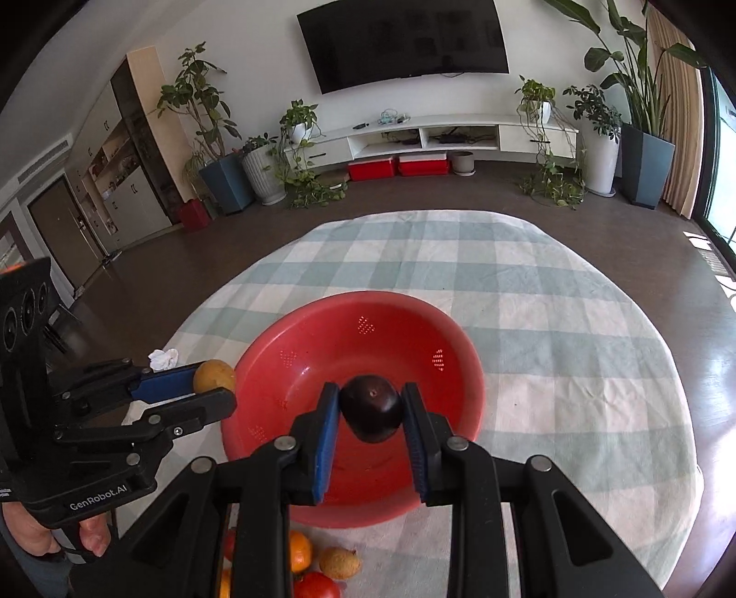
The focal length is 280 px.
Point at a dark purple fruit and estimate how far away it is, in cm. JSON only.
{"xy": [371, 407], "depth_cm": 10.3}
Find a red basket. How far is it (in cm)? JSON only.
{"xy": [397, 337], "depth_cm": 25.3}
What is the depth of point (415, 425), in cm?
9.0
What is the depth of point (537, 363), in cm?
22.6
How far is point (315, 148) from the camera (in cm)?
170.5
